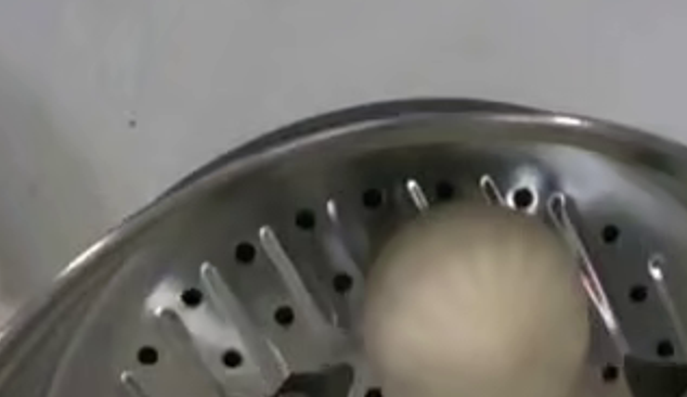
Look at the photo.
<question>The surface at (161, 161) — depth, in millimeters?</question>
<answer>393 millimeters</answer>
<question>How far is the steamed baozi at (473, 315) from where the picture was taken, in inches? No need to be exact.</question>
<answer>8 inches</answer>
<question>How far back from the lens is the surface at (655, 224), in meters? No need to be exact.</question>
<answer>0.25 meters</answer>
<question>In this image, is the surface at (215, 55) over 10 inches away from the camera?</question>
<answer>Yes</answer>
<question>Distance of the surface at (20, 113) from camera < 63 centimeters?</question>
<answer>Yes</answer>
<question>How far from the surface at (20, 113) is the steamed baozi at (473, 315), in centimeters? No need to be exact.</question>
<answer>28 centimeters</answer>
